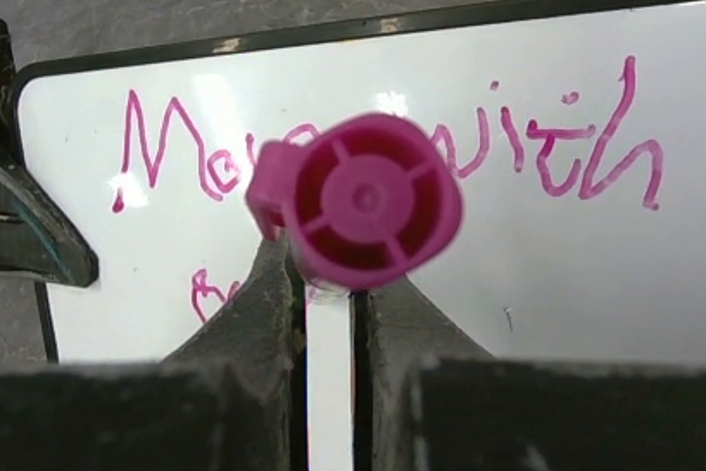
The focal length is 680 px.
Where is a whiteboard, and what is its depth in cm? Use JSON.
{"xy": [677, 169], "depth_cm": 16.3}
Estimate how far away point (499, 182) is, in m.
0.184
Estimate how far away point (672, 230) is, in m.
0.165
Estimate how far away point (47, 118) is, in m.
0.256
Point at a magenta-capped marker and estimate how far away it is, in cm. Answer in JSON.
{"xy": [366, 200], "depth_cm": 7.3}
